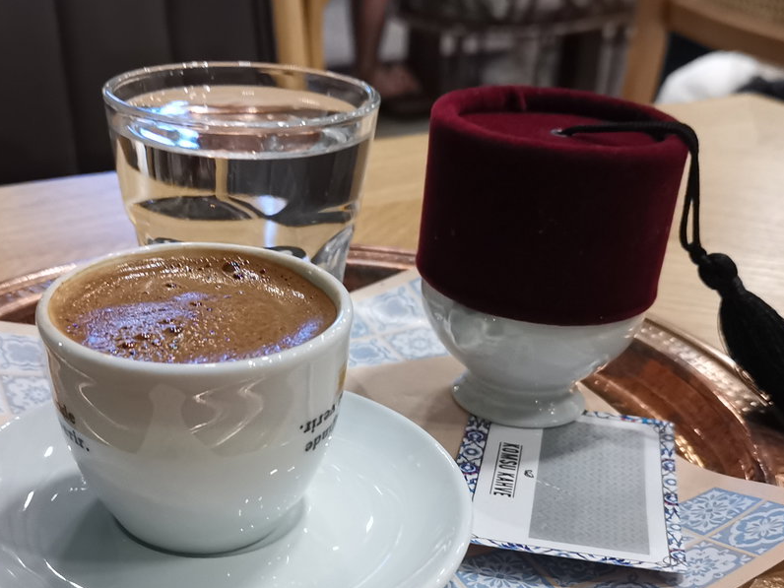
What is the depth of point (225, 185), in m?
0.33
